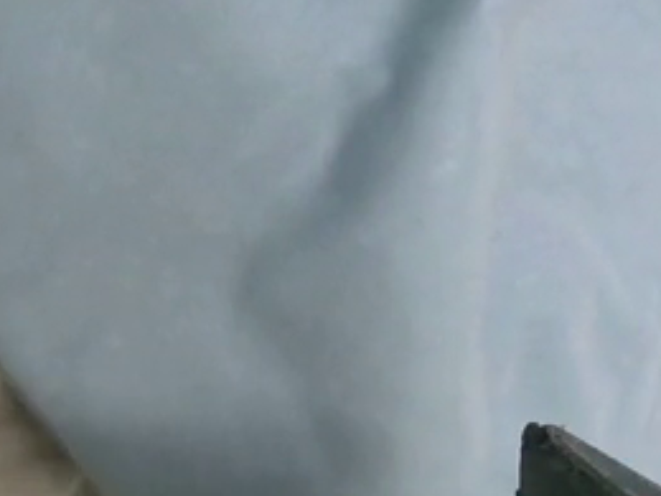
Comparing point [565, 253] with point [115, 474], the object at greater depth is point [565, 253].
From where the picture was taken, point [397, 352] is about 208 millimeters away.
Point [367, 263] has a depth from the camera of 209 millimeters.
